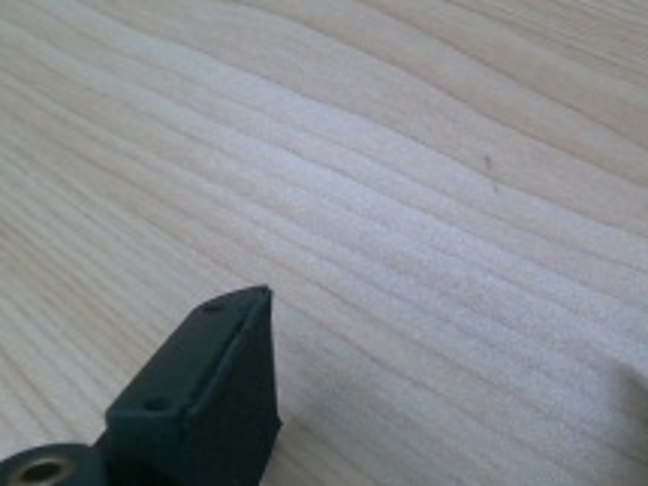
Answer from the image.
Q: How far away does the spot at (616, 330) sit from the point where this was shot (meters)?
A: 0.108 m
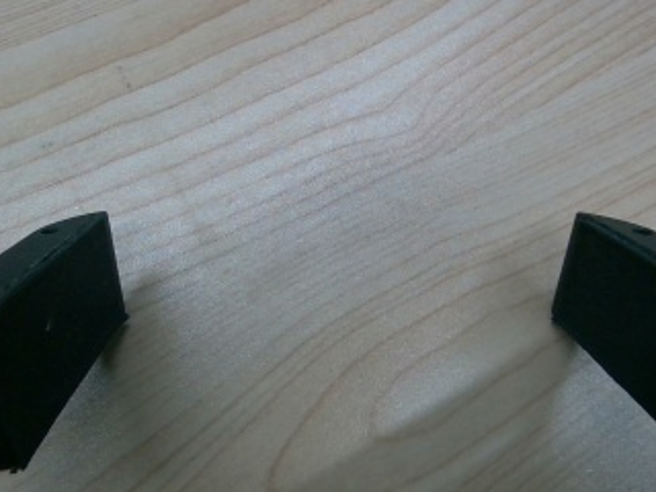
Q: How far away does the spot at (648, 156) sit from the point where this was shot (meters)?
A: 0.120 m
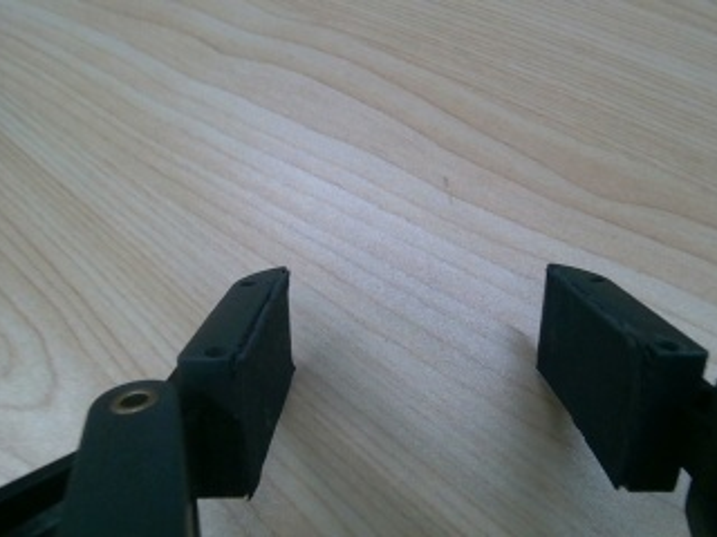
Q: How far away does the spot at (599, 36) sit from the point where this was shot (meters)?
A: 0.167 m
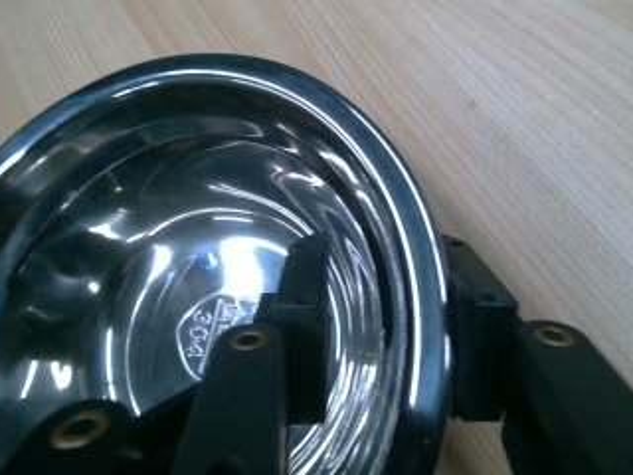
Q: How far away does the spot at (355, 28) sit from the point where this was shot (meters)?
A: 0.160 m
